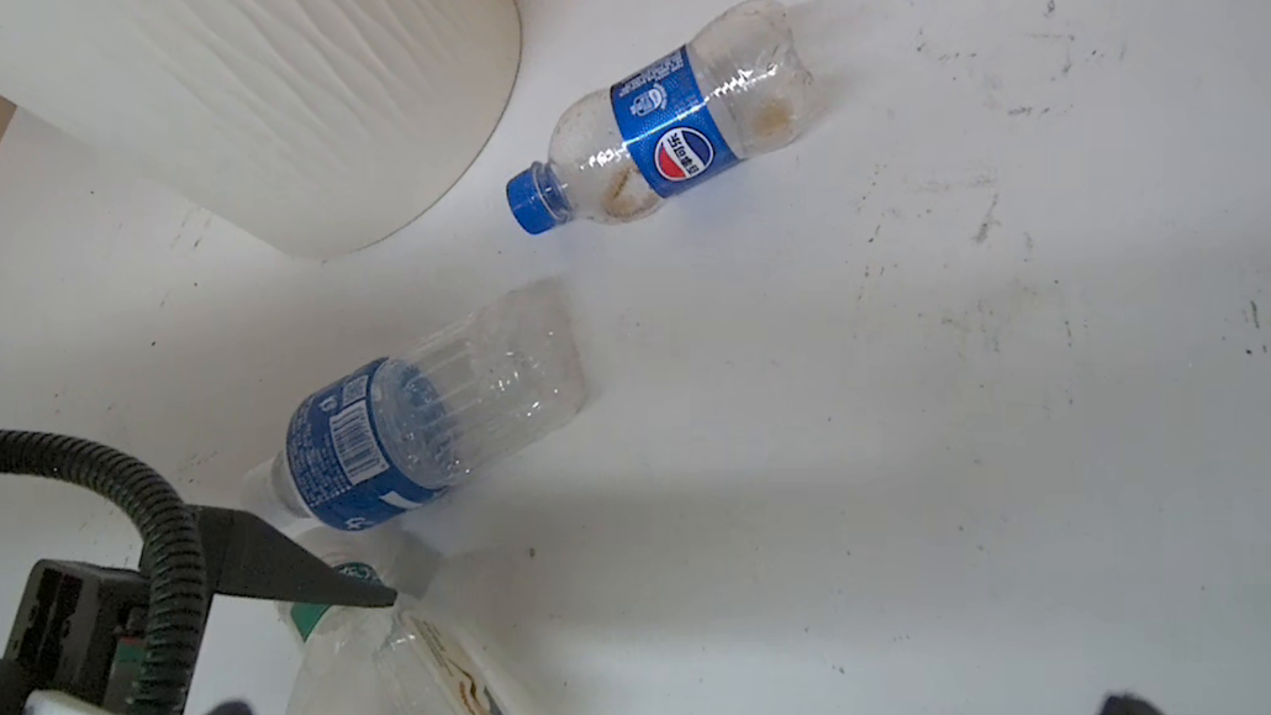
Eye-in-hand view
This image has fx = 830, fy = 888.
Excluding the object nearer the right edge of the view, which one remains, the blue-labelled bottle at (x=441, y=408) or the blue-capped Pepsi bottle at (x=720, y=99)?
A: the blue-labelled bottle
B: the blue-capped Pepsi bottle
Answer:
A
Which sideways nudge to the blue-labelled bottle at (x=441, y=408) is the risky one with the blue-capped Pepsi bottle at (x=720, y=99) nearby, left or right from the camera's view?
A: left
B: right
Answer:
B
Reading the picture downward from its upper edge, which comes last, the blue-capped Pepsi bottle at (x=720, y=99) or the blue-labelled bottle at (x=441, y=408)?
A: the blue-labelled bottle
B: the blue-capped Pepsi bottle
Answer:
A
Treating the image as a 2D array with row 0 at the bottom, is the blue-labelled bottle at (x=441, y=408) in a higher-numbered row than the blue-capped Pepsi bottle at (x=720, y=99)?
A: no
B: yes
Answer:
A
